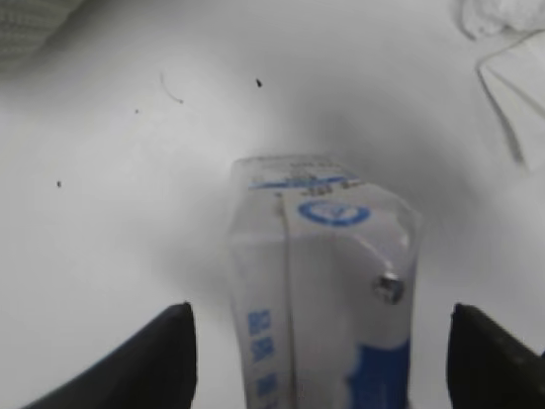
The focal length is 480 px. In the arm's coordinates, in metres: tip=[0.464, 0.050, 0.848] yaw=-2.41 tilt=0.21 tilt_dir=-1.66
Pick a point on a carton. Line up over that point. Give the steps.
Carton: at (327, 285)
Where the gripper would land: (323, 343)
Error right in the picture ~ -0.005 m
Error up in the picture ~ 0.026 m
Picture right, in the arm's axes = (cos(yaw), sin(yaw)) = (cos(-2.41), sin(-2.41)) = (-0.744, -0.668)
Picture up, in the arm's axes = (-sin(yaw), cos(yaw)) = (0.668, -0.744)
Move = error right * picture right + error up * picture up = -0.005 * (-0.744, -0.668) + 0.026 * (0.668, -0.744) = (0.021, -0.016) m
Target = tip + move = (0.464, 0.050) + (0.021, -0.016) = (0.485, 0.034) m
Distance to move = sqrt(0.021**2 + (-0.016)**2) = 0.026 m
Lined up before the move (within 0.02 m)? 0.026 >= 0.02, so no
